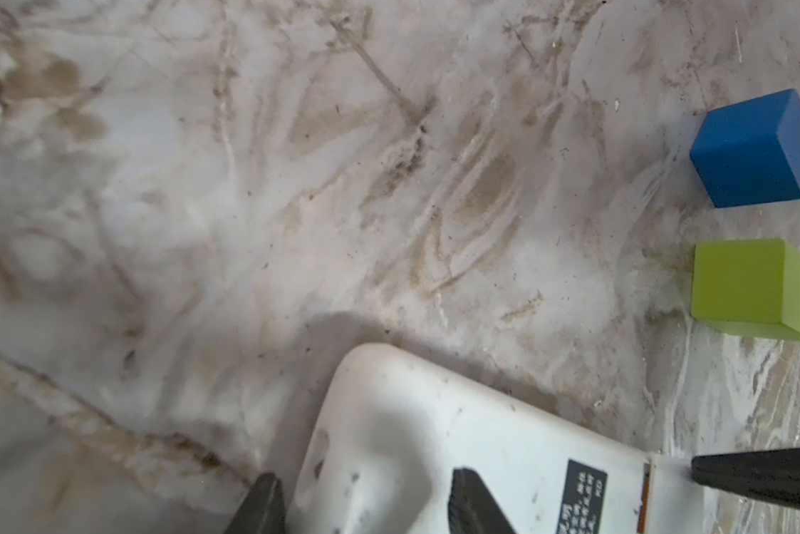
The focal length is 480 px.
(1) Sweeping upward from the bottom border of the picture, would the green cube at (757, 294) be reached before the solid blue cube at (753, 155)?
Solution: Yes.
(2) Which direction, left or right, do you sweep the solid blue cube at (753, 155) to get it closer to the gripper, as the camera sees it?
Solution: Left.
